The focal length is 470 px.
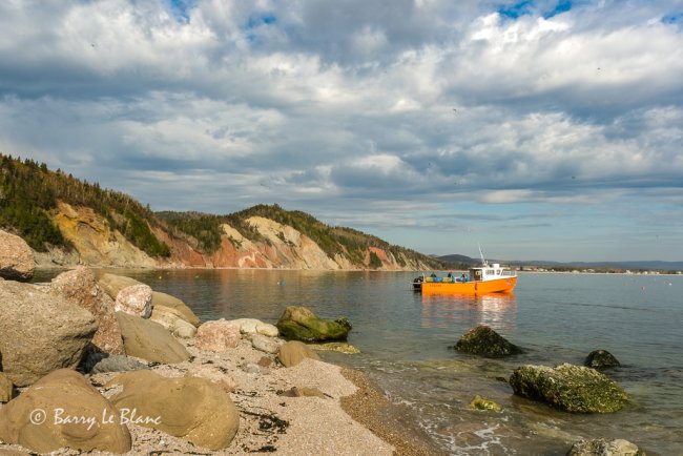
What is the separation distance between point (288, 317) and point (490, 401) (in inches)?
567

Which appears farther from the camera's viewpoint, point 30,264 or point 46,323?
point 30,264

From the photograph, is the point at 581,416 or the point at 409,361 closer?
the point at 581,416

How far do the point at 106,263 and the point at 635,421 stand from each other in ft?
267

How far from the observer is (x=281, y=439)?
987 cm

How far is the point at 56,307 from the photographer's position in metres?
10.0

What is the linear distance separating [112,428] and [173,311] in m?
16.4

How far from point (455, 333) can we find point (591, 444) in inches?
811

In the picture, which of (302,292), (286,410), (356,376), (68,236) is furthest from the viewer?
(68,236)

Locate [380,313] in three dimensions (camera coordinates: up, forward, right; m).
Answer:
(-7.61, 41.62, 3.50)

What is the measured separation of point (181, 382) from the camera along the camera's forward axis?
9258 millimetres

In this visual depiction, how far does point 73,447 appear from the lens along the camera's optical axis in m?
7.36

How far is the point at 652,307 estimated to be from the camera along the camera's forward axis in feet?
184

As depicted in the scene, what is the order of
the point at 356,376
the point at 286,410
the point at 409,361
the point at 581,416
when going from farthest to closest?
1. the point at 409,361
2. the point at 356,376
3. the point at 581,416
4. the point at 286,410

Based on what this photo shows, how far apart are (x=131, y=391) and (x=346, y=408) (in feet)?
20.6

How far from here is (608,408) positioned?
594 inches

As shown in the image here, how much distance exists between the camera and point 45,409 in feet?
24.7

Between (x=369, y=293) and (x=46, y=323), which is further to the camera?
(x=369, y=293)

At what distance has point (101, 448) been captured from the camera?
7.50 metres

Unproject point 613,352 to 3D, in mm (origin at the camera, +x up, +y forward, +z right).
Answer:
(-6877, 25859, 15001)

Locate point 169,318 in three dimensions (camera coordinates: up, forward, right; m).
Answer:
(-4.25, 21.88, -8.03)

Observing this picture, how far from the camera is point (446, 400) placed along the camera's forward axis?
51.2 feet

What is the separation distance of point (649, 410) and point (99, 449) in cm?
1626
